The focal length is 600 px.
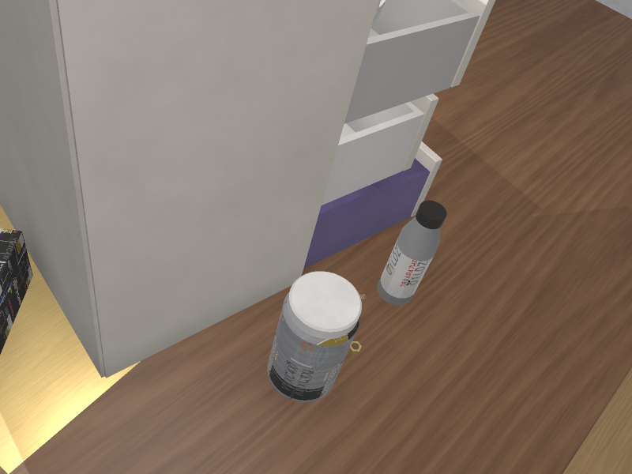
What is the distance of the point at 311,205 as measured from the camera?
2.000 ft

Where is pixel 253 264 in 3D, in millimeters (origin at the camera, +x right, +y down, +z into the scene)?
(-64, 28, 619)

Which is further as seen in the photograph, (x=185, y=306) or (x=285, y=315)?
(x=185, y=306)

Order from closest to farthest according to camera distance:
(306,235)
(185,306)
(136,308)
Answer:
1. (136,308)
2. (185,306)
3. (306,235)

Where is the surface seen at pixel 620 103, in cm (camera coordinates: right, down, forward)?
(58.4, -25.7, 115.7)

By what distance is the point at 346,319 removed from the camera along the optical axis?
528 millimetres

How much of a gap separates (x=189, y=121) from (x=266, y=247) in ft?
0.701

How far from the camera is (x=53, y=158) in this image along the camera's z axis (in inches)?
16.54

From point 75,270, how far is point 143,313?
79mm

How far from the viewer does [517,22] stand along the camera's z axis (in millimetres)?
1307

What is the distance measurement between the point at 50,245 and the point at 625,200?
0.835 metres

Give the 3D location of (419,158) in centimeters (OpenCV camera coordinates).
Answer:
(13.2, -10.0, 76.6)

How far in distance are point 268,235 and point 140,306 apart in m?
0.139

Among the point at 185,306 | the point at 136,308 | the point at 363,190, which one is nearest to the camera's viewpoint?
the point at 136,308

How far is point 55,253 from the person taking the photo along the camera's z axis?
54.2 cm

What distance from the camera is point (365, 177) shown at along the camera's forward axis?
2.173ft

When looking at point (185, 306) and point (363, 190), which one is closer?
point (185, 306)

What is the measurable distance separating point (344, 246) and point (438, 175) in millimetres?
234

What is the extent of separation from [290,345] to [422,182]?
0.319m

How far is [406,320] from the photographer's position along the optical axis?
2.325 ft

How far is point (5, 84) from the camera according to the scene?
45.4 centimetres

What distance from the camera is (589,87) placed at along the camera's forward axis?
1175 mm
